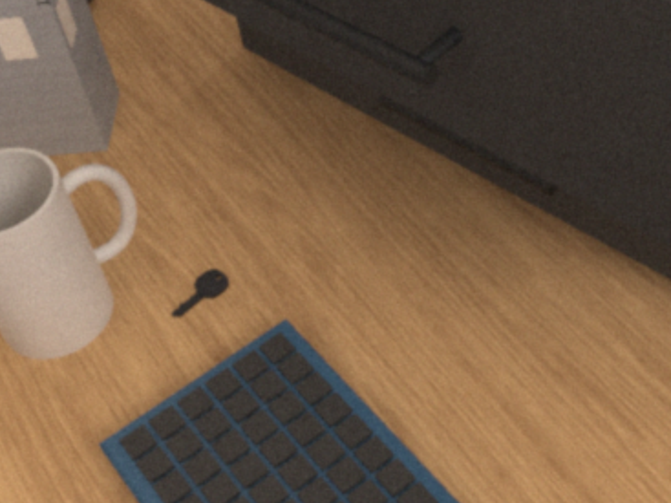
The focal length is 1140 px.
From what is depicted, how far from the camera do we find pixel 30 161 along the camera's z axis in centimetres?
69.2

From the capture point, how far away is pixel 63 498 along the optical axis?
0.665m

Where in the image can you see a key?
(203, 289)

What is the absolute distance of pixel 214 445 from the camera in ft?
2.141

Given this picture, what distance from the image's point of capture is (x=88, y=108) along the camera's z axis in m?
0.815

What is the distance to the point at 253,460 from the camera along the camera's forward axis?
64.3 cm

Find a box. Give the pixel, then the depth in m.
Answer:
(6,28), 0.761 m
